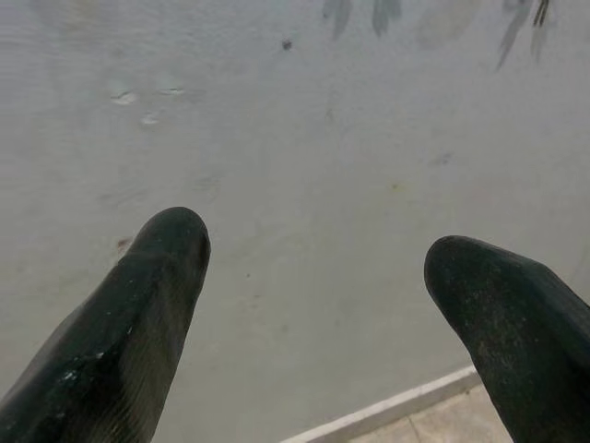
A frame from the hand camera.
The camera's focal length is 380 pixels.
How far into the scene is pixel (125, 104), counting from the camera? Round it.
About 32 cm.
How far into the scene is pixel (303, 230), counting from the camera? Round it.
About 47 cm.
How far into the scene is pixel (494, 24), counting from the camera? Round it.
About 41 cm.
How far into the scene is pixel (278, 161), counting from the camera? Round it.
About 40 cm.
How far into the scene is pixel (161, 355), counting from the camera? Round it.
About 7 cm.
How far into the scene is pixel (241, 94), counting from the camera? Round it.
About 35 cm.
Less than 20 cm from the camera: is that where pixel (47, 200) is? (yes/no)
no
